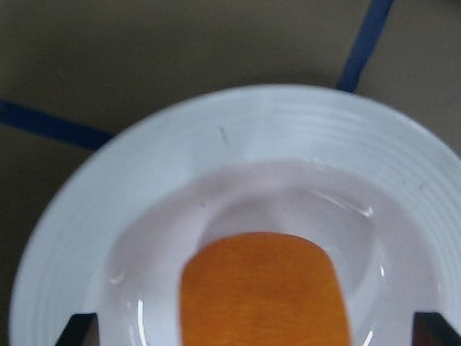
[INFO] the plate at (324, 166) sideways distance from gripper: 3.5 cm to the right.
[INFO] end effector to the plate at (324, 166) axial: 5.9 cm.
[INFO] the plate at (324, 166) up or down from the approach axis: Up.
